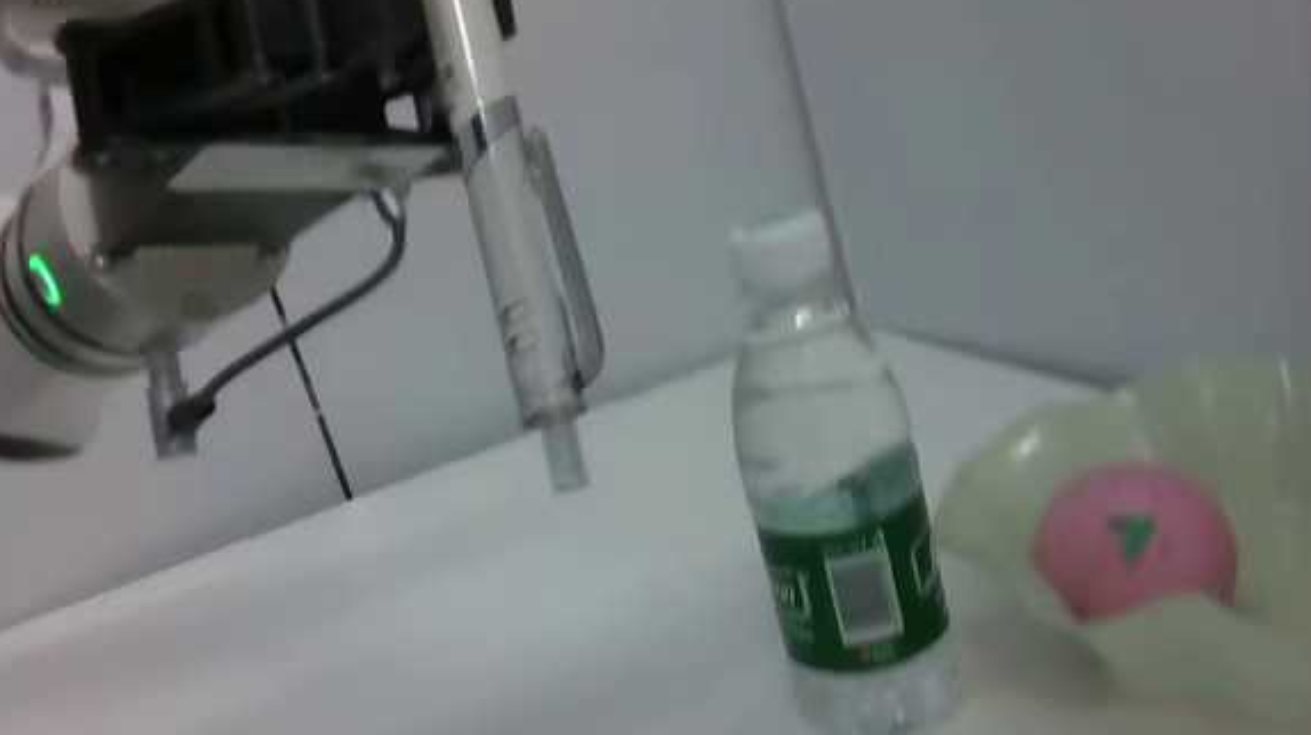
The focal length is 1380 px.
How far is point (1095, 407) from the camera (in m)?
0.566
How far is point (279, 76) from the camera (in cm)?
27.1
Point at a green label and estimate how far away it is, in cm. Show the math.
Location: (857, 594)
Edges: (777, 609), (940, 573)
Apparent span = √((940 - 777)² + (609 - 573)²) = 167 px
Physical span ≈ 5.6 cm
Depth = focal length × physical span / apparent span = 1380 × 5.6 / 167 = 46.3 cm
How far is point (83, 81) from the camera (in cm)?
28.6
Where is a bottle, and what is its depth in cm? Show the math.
Location: (821, 423)
Edges: (747, 498), (918, 458)
Apparent span = √((918 - 747)² + (498 - 458)²) = 176 px
Physical span ≈ 5.8 cm
Depth = focal length × physical span / apparent span = 1380 × 5.8 / 176 = 45.5 cm
